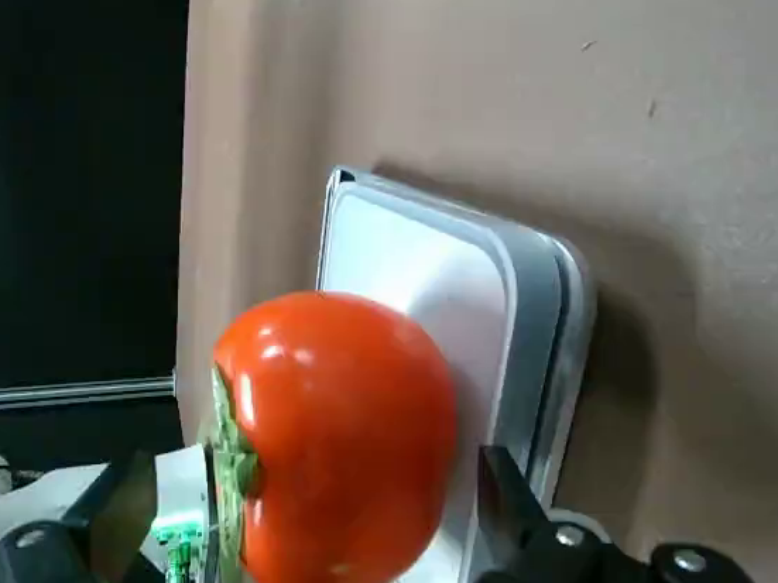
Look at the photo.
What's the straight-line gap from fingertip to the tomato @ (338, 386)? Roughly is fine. The fingertips are 3 centimetres from the tomato @ (338, 386).
